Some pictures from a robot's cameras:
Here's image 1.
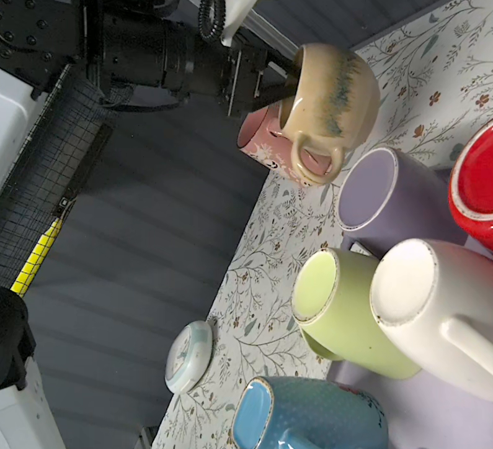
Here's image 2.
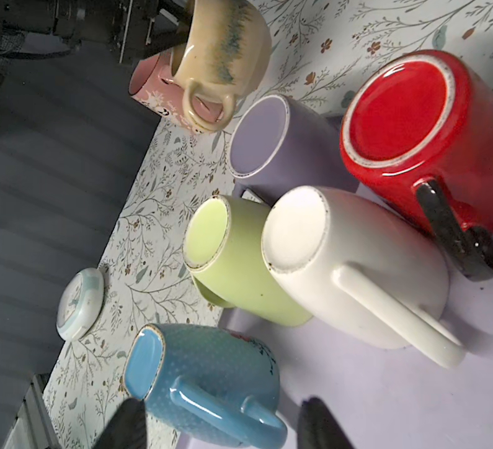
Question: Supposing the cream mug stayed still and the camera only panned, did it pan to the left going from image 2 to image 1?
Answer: yes

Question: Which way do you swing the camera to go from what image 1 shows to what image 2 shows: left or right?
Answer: right

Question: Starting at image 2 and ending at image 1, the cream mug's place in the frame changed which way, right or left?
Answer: right

